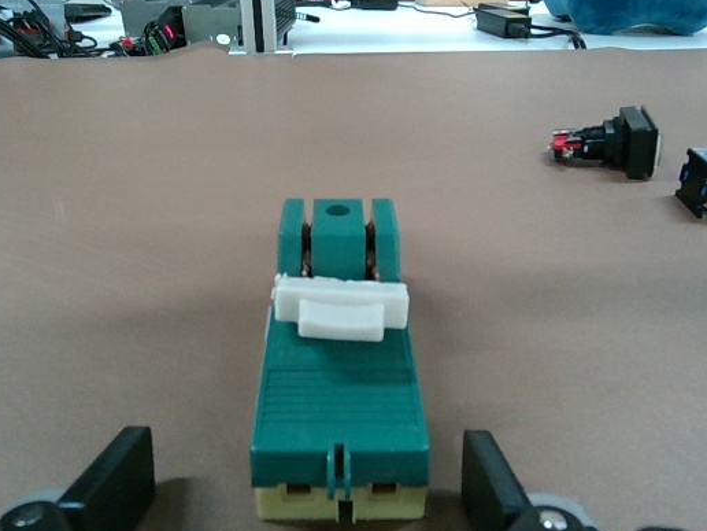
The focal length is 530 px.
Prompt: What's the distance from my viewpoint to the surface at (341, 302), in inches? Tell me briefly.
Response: Depth: 5.8 in.

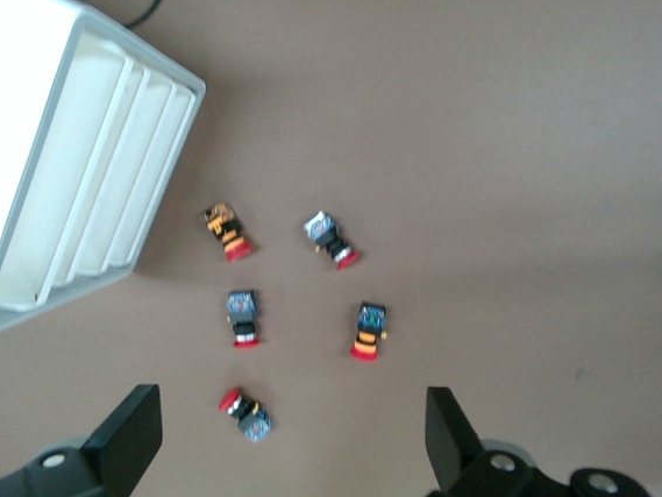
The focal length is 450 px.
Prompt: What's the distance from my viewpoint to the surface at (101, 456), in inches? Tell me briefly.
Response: Depth: 4.5 in.

